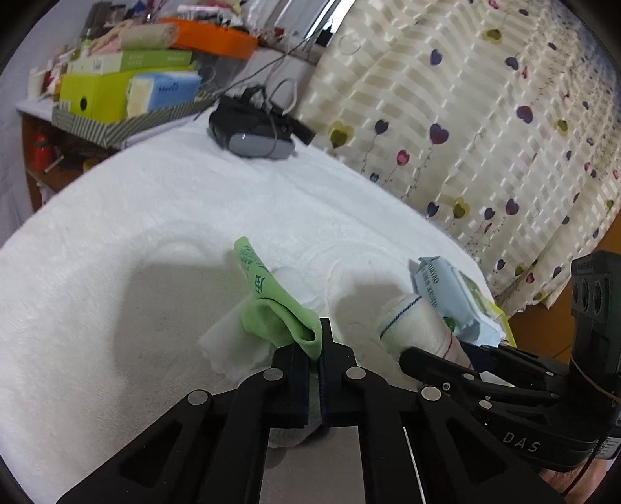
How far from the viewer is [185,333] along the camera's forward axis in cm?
13.8

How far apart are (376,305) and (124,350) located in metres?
0.23

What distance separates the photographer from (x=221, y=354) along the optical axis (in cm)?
13.8

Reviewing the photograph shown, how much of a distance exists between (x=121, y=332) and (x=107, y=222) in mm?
104

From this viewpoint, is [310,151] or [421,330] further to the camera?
[310,151]

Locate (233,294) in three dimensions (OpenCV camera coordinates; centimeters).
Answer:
(-5.9, 3.3, 17.7)

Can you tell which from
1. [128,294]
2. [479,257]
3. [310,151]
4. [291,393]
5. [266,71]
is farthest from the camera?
[479,257]

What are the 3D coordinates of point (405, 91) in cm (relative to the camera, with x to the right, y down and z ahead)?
(24.5, -41.9, 49.2)

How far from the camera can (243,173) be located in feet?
0.99

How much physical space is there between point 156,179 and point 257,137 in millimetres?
157

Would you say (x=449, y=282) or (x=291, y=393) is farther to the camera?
(x=449, y=282)

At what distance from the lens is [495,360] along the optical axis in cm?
12.5

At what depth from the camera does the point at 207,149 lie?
0.30 meters

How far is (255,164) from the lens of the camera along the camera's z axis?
1.088 ft

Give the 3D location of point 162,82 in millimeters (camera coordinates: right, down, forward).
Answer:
(-231, -271, 256)

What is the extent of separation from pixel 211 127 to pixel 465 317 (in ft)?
1.41

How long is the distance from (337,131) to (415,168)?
276mm

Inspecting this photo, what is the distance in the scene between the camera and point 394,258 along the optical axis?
0.33 metres

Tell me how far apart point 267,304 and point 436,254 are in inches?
16.53

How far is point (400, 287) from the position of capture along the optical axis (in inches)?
11.47

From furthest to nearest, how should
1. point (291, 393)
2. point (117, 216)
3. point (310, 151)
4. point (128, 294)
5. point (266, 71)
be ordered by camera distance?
point (266, 71), point (310, 151), point (117, 216), point (128, 294), point (291, 393)

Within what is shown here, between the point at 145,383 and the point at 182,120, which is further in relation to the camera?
the point at 182,120

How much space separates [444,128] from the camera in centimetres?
56.1
